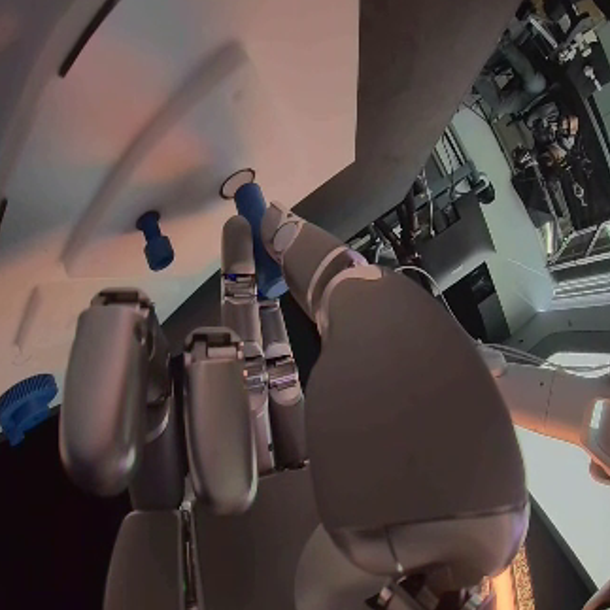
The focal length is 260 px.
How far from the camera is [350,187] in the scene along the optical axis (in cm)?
29.8

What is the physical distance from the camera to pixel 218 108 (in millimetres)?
83

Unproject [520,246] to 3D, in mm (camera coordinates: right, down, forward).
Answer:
(2542, -590, 2329)

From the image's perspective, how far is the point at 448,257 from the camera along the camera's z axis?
4.398ft

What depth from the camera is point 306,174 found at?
19.2 centimetres

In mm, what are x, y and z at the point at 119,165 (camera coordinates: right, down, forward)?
(-70, -42, 76)

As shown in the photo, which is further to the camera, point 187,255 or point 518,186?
point 518,186

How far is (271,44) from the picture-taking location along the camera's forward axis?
0.076m

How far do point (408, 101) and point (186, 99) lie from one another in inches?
7.14

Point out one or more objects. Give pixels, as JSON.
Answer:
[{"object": "slim blue peg", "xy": [259, 231]}]

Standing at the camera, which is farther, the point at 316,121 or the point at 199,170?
the point at 316,121

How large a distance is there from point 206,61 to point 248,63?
0.016 m

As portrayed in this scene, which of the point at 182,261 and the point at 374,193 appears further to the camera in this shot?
the point at 374,193

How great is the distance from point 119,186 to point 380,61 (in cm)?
14.2

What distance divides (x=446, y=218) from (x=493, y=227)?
169.6cm

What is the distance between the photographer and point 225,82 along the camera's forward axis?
0.076m

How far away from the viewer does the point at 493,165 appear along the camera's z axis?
7.456 feet

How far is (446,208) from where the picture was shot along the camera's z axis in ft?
4.377
